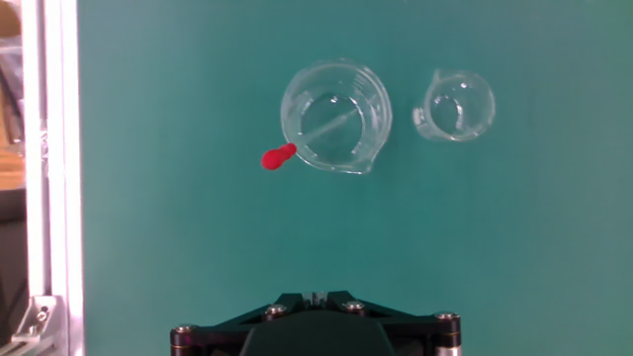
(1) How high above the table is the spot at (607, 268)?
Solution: It's 0.0 cm up.
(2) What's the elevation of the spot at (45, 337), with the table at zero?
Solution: Its height is 2.5 cm.
